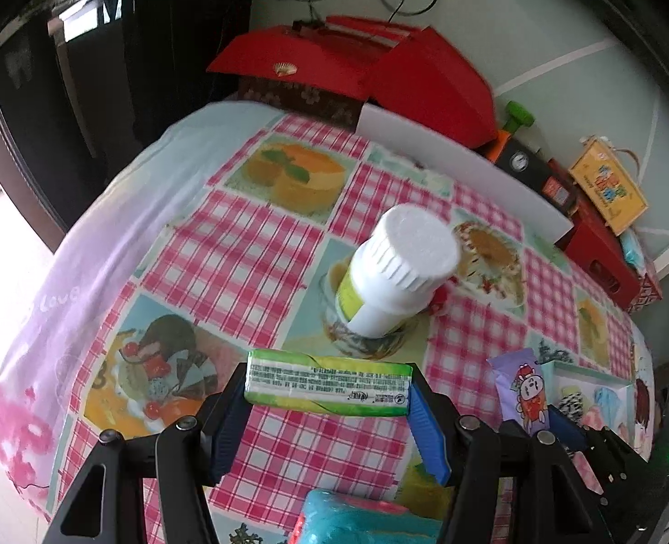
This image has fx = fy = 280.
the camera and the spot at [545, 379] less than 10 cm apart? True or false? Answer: false
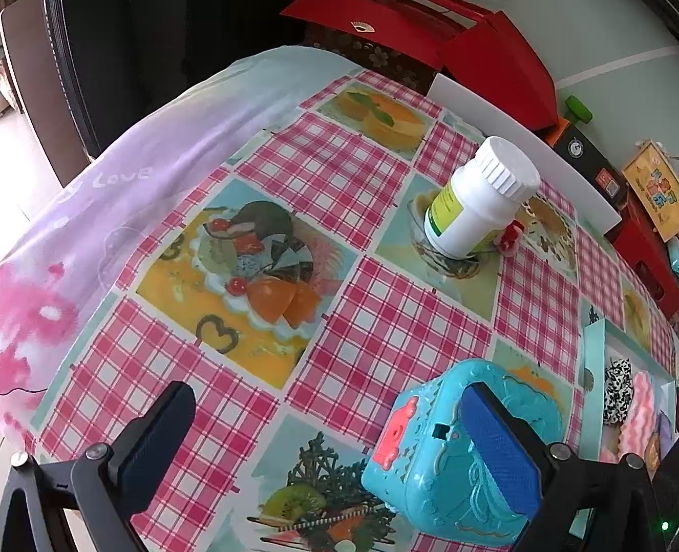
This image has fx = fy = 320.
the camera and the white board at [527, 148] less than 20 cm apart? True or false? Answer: false
